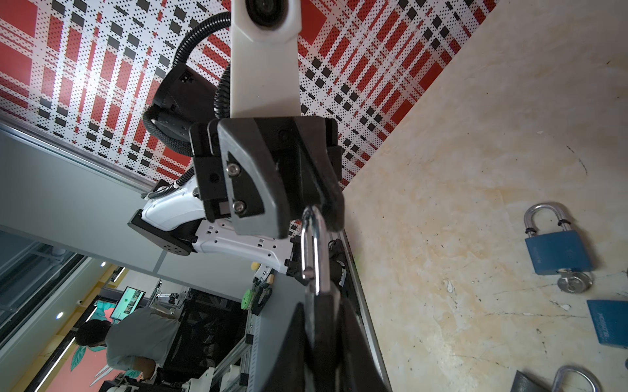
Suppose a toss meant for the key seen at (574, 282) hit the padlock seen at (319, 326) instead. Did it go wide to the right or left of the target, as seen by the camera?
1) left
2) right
1
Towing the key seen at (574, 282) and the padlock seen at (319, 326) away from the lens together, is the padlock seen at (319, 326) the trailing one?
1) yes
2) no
1
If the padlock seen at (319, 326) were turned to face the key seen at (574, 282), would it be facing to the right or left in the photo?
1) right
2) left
1
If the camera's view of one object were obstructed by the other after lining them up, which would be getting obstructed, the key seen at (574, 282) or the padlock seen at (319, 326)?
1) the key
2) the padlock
1
